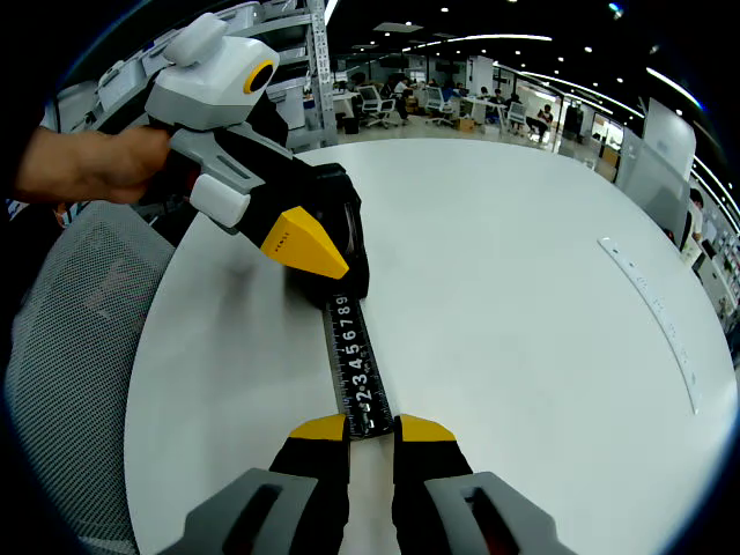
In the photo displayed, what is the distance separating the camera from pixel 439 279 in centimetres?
19.5

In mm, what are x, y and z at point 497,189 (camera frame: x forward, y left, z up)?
(312, -188, 159)

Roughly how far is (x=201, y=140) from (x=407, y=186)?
0.266 metres

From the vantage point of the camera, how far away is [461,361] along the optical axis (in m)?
0.148

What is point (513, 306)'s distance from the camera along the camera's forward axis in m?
0.173

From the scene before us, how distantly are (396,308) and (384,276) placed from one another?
33 millimetres

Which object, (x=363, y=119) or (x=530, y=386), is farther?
(x=363, y=119)

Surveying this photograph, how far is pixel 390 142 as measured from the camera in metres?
0.484

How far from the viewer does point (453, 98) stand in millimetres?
3361

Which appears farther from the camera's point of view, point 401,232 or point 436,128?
point 436,128

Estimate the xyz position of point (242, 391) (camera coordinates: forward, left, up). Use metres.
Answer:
(0.138, 0.088, -0.065)

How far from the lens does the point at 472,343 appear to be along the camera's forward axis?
0.510 ft

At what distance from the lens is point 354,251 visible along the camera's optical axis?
0.530 ft

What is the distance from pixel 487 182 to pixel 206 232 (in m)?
0.426

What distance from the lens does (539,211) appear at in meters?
0.274

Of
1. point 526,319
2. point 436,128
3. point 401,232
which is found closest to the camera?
point 526,319

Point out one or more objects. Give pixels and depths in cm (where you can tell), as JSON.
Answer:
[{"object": "blade", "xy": [353, 359], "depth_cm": 13.0}, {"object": "case", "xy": [347, 237], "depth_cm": 15.8}, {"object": "grey mesh chair", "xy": [81, 347]}]

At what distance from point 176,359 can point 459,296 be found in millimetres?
241
